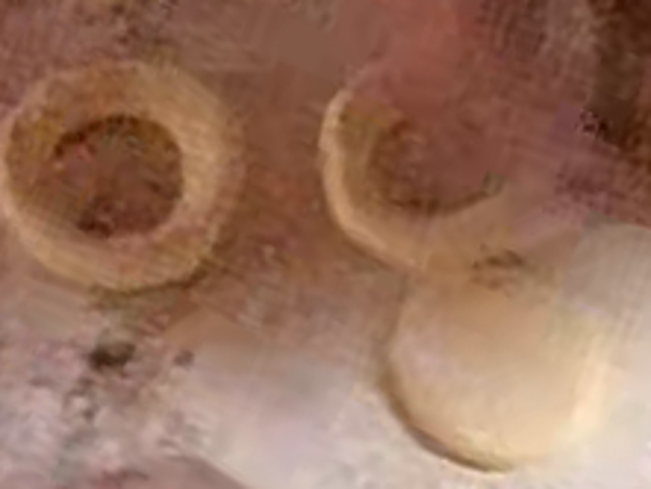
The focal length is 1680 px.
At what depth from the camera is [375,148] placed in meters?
0.537

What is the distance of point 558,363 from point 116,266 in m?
0.140

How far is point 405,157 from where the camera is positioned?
537 mm

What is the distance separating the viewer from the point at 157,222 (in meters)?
0.528

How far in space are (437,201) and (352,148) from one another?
3.2 cm

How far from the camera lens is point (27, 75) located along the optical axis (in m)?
0.545

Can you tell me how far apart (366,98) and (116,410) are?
0.128 m

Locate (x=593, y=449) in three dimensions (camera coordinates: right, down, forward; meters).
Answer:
(0.081, 0.062, 0.521)

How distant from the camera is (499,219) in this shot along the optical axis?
0.535m

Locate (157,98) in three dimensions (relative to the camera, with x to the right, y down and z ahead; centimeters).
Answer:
(-5.4, -4.7, 54.1)

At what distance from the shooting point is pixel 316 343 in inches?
20.59

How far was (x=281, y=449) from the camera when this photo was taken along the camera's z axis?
0.509m

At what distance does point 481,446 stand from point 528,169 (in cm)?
8.8

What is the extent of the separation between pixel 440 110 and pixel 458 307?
0.063 meters

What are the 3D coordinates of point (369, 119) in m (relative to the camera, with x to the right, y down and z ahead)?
(0.014, -0.040, 0.539)

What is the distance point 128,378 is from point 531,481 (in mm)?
126

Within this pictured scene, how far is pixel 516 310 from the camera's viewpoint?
531 mm

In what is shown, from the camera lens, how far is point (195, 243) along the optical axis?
527 mm
